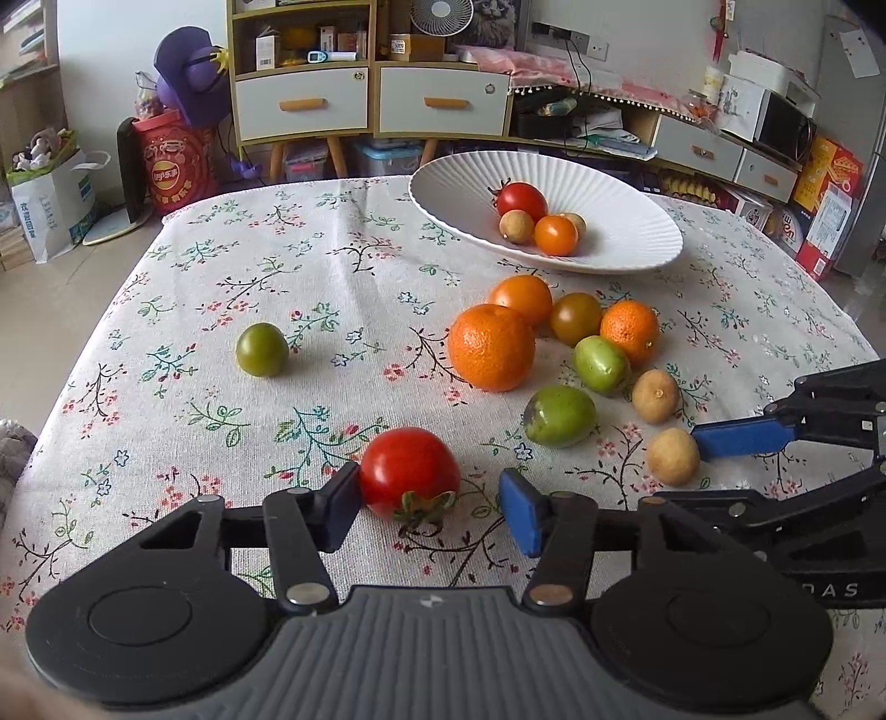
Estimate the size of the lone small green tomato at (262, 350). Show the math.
Real span: about 2.8 cm
Edge pixels: (262, 322), (262, 378)
Apparent span = 378 - 322 = 56 px
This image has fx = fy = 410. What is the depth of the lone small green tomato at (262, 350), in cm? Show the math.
Depth = focal length * real span / apparent span = 410 * 2.8 / 56 = 20.5 cm
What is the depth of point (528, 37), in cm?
101.5
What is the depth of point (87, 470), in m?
0.15
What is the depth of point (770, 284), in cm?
32.8
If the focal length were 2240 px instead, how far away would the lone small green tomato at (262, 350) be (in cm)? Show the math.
Depth = focal length * real span / apparent span = 2240 * 2.8 / 56 = 112.0 cm
